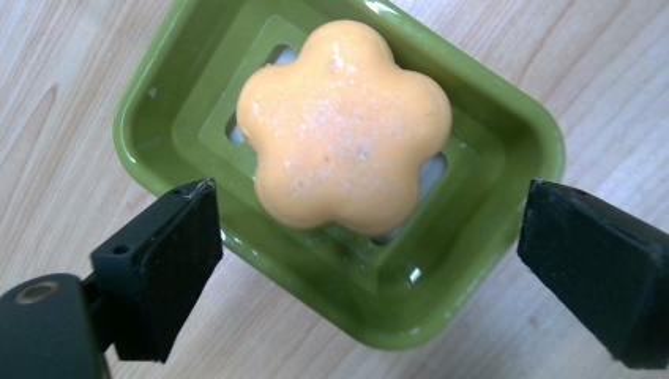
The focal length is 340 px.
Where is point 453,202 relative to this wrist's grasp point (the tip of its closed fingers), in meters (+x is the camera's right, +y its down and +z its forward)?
(0.034, 0.003, 0.014)

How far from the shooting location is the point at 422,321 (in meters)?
0.109

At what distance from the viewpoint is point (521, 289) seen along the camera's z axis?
0.455 feet

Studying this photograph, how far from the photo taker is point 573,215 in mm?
74

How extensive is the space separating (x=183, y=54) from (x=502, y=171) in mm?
115

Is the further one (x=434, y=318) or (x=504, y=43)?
(x=504, y=43)

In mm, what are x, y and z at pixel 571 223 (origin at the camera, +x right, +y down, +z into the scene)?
(52, 7, 75)

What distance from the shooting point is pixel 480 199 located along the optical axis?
0.119 meters

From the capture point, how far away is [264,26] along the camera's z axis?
0.126 meters

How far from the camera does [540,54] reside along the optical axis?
0.129m

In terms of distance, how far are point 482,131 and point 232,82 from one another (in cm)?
9.2

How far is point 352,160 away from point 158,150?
72 mm

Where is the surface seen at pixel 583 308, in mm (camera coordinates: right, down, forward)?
(54, 26, 74)

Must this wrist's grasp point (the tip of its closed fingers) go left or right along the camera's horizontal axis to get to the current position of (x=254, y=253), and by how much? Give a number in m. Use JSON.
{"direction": "left", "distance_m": 0.036}

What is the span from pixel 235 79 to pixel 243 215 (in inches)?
2.03

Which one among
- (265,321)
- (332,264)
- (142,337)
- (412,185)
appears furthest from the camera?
(265,321)

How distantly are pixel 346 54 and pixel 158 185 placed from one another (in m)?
0.073

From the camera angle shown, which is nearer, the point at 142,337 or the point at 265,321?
the point at 142,337

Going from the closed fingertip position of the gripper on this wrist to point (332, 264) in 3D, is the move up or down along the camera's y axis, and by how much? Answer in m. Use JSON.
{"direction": "down", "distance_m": 0.025}

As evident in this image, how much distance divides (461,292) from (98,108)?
16.7cm

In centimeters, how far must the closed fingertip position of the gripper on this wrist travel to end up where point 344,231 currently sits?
2.5

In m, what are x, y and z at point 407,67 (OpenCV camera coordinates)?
(0.023, -0.039, 0.110)

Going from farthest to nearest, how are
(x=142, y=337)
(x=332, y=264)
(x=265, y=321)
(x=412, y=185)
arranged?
(x=265, y=321) → (x=332, y=264) → (x=412, y=185) → (x=142, y=337)

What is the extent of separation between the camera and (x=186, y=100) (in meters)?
0.127

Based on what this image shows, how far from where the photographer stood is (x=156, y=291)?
0.217 feet

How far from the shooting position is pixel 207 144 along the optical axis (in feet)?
0.436

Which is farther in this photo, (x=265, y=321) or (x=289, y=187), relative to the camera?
(x=265, y=321)
